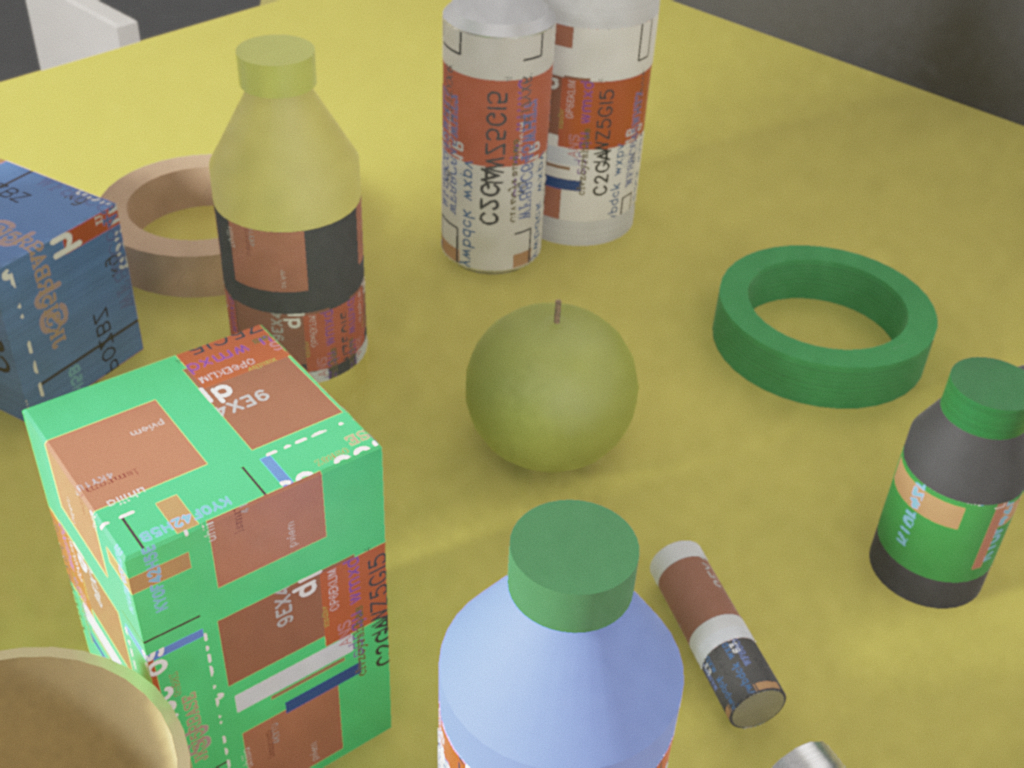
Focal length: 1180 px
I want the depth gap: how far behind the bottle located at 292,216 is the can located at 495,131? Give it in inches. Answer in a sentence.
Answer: Measured from the camera, the can located at 495,131 sits behind the bottle located at 292,216 by 3.9 in.
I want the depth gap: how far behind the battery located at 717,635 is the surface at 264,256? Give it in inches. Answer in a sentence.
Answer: Measured from the camera, the surface at 264,256 sits behind the battery located at 717,635 by 2.6 in.
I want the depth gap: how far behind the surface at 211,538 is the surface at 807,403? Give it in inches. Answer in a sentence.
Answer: Measured from the camera, the surface at 807,403 sits behind the surface at 211,538 by 9.7 in.
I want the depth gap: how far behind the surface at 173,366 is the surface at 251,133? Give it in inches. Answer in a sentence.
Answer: Measured from the camera, the surface at 251,133 sits behind the surface at 173,366 by 4.5 in.
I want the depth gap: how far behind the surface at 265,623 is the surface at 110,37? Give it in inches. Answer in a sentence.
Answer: Measured from the camera, the surface at 110,37 sits behind the surface at 265,623 by 52.6 in.
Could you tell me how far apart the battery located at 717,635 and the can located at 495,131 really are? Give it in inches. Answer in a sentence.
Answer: The can located at 495,131 lies at a distance from the battery located at 717,635 of about 10.6 in.
